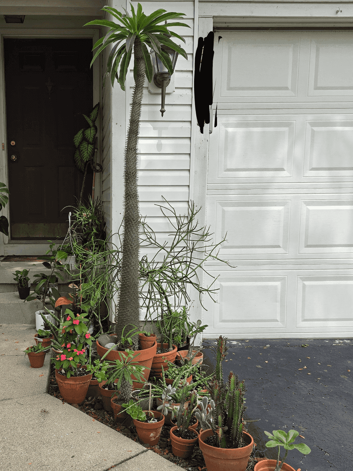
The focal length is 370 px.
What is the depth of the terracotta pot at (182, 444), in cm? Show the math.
Endpoints: (188, 427), (187, 457)
Physical span ≈ 12.8 cm
Span in pixels = sqrt((188 - 187)^2 + (457 - 427)^2) = 30 px
Depth = focal length * physical span / span in pixels = 370 * 12.8 / 30 = 157.9 cm
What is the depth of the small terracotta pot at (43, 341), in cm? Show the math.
Endpoints: (33, 337), (51, 342)
Physical span ≈ 11.7 cm
Span in pixels = sqrt((51 - 33)^2 + (342 - 337)^2) = 19 px
Depth = focal length * physical span / span in pixels = 370 * 11.7 / 19 = 227.8 cm
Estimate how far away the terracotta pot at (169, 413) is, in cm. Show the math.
Endpoints: (156, 403), (188, 403)
Physical span ≈ 15.9 cm
Span in pixels = 188 - 156 = 32 px
Depth = focal length * physical span / span in pixels = 370 * 15.9 / 32 = 183.8 cm
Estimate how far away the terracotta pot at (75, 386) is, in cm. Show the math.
Endpoints: (55, 378), (91, 378)
Physical span ≈ 18.7 cm
Span in pixels = 91 - 55 = 36 px
Depth = focal length * physical span / span in pixels = 370 * 18.7 / 36 = 192.2 cm
